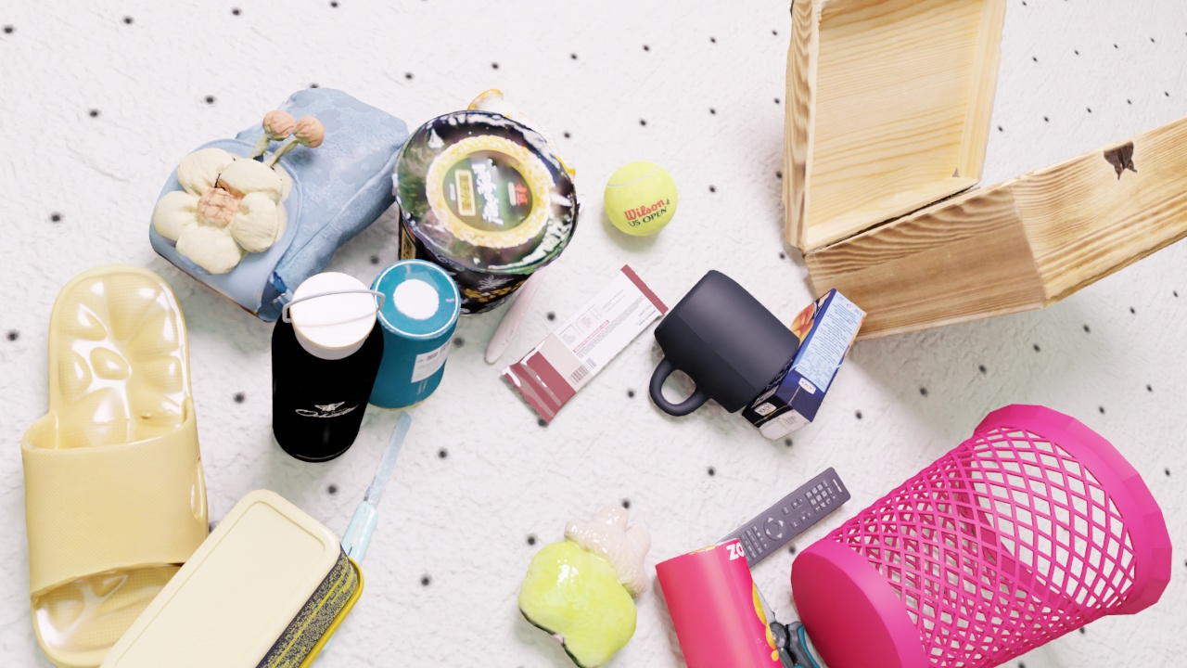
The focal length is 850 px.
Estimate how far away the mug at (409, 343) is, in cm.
60.2
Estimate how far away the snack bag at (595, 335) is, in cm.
71.0
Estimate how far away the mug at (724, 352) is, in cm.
71.0
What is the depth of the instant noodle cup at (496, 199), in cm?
65.8
